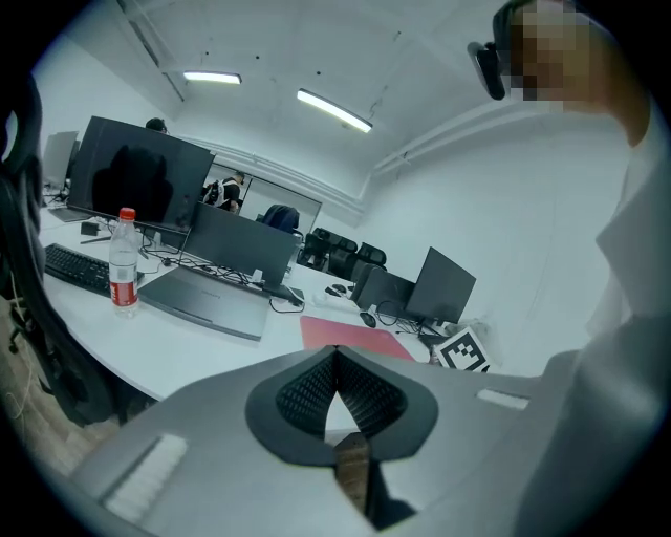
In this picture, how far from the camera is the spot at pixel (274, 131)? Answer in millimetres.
2575
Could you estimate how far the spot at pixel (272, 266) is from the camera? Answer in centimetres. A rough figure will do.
68
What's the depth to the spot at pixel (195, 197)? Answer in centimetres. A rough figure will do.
47
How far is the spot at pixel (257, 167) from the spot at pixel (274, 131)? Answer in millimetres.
846
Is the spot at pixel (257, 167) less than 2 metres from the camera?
Nope.
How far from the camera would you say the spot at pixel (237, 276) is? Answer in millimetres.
607
